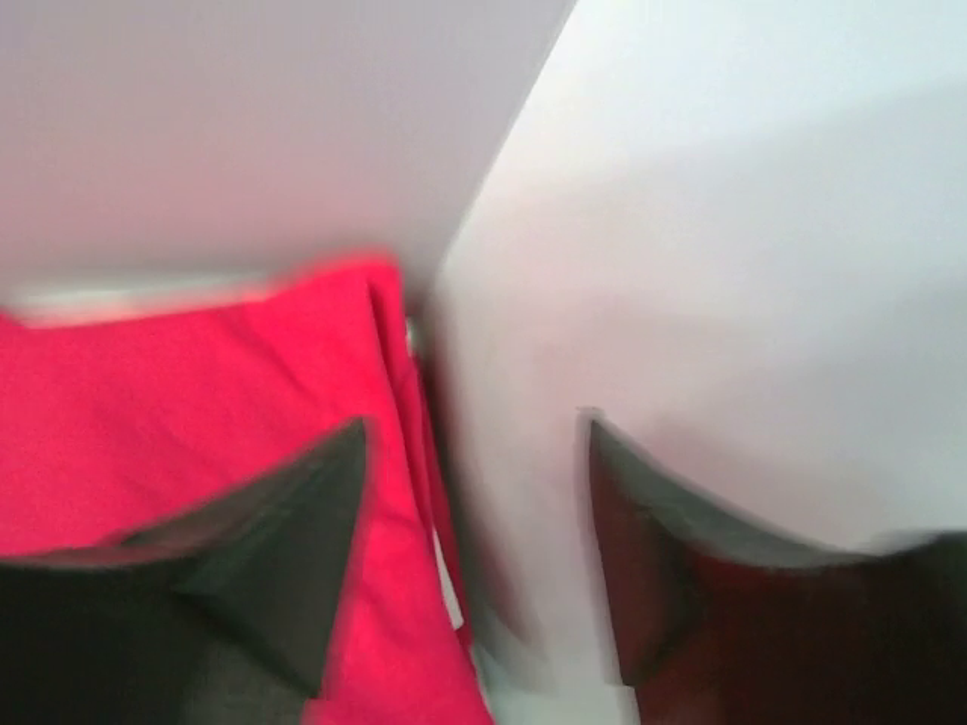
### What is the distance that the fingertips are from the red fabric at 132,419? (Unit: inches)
7.1 inches.

